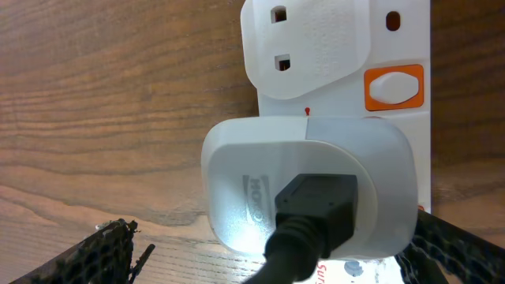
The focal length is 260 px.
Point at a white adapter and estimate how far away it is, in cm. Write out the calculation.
Position in the image: (337, 51)
Opposite edges: (212, 129), (429, 129)
Span in the image = 429 - 212 = 217 px
Physical span ≈ 8.0 cm
Depth = focal length · physical span / span in the image = 260 · 8.0 / 217 = 9.6 cm
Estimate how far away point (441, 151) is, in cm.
11.0
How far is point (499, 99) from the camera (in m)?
0.101
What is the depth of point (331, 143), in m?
0.070
